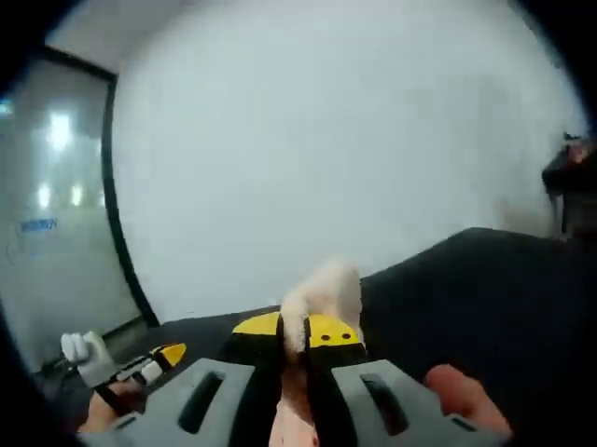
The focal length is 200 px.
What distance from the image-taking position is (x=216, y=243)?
0.554 m

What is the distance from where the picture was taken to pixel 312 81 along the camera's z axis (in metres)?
0.455

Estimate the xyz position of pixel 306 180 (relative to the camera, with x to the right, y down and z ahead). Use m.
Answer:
(0.024, -0.109, 0.493)

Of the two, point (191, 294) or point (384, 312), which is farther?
point (191, 294)

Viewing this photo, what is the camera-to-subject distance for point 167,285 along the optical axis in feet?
2.011

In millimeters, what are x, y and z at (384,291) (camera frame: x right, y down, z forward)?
(183, 144, 365)

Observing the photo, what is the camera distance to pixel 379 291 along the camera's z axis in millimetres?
376

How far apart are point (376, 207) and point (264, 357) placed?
1.542 feet

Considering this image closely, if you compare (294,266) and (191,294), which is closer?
(294,266)

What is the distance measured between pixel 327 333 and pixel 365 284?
39.9 centimetres

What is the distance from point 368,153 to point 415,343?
1.423 feet

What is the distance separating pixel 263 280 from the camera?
1.783 ft

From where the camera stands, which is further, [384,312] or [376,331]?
[384,312]

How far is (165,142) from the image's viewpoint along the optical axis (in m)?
0.553

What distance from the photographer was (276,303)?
0.545 metres

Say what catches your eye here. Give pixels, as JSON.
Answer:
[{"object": "table", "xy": [466, 298]}]

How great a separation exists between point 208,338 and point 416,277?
52.6 centimetres

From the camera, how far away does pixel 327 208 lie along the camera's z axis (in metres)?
0.493
